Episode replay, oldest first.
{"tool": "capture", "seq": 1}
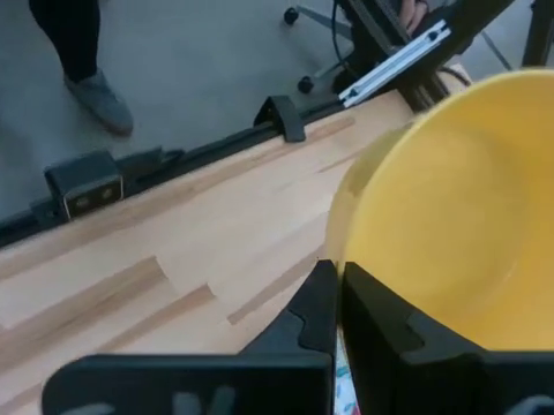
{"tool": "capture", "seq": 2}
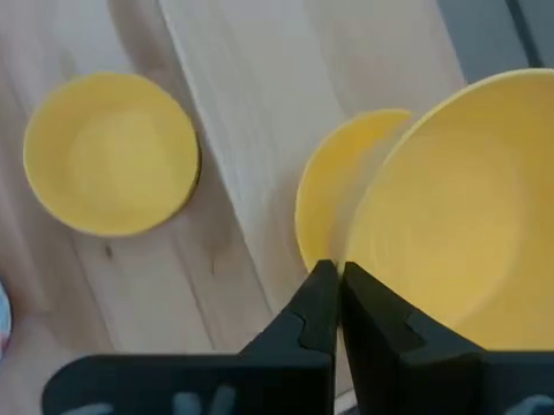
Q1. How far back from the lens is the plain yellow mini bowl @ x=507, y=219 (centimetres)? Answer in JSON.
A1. {"answer_cm": 14.8}

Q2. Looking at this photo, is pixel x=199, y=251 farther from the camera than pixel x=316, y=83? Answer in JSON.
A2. {"answer": true}

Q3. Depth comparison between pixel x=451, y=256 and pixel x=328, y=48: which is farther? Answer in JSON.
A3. {"answer": "pixel x=328, y=48"}

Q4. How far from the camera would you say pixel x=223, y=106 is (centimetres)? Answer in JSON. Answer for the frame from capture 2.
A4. {"answer_cm": 22.9}

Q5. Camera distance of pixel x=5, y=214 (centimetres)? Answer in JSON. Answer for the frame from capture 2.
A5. {"answer_cm": 32.7}

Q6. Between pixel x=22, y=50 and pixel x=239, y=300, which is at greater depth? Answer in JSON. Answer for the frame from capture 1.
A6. {"answer": "pixel x=22, y=50"}

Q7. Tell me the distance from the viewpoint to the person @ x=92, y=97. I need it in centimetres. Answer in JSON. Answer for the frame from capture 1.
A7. {"answer_cm": 118.1}

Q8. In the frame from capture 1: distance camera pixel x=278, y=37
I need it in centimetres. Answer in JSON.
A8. {"answer_cm": 165.6}

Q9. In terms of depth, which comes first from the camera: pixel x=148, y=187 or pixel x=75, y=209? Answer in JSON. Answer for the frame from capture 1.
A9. {"answer": "pixel x=75, y=209"}

